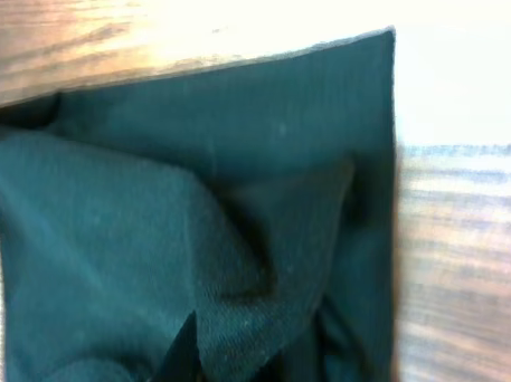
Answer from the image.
1. Quick check: fingertips to the black fabric located at (x=143, y=150), along the approach axis, how far?
A) 5 centimetres
B) 11 centimetres
B) 11 centimetres
2. sideways + vertical offset from gripper axis to the black fabric located at (x=143, y=150)
A) right 4 centimetres, up 1 centimetre
B) left 4 centimetres, up 1 centimetre
B) left 4 centimetres, up 1 centimetre
